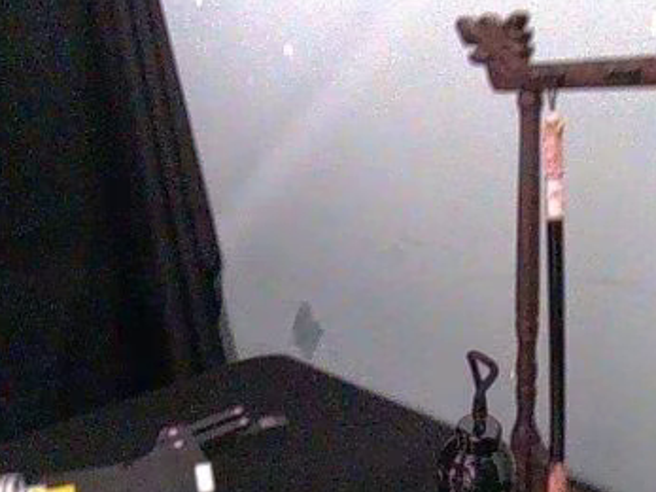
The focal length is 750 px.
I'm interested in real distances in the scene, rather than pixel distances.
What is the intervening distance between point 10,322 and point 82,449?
23.7 centimetres

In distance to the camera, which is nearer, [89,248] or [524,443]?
[524,443]

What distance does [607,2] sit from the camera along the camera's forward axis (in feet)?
1.600

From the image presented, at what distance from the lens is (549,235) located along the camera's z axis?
359 millimetres

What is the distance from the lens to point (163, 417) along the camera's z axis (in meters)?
0.839

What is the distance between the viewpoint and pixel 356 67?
0.719m

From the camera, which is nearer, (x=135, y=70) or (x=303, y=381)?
(x=303, y=381)

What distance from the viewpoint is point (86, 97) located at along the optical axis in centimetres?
98.9

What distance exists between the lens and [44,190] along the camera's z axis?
96.4cm

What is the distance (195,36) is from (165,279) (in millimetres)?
313

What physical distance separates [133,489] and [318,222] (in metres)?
0.459

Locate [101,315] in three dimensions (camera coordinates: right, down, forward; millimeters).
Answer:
(-293, 92, 1017)

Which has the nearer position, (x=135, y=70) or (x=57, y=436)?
(x=57, y=436)

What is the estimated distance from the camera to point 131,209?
1030 millimetres

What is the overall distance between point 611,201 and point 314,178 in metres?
0.374

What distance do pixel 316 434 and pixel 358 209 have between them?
23.2 cm

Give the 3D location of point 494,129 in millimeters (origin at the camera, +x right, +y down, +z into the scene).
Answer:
(135, -94, 597)

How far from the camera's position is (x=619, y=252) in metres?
0.523

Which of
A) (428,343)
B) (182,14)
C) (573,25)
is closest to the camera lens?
(573,25)

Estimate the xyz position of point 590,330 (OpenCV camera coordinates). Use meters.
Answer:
(0.205, 0.066, 0.560)

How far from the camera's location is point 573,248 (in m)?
0.556

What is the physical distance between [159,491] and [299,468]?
286mm

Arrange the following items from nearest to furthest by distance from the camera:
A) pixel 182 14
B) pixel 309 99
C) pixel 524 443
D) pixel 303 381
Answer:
1. pixel 524 443
2. pixel 309 99
3. pixel 303 381
4. pixel 182 14
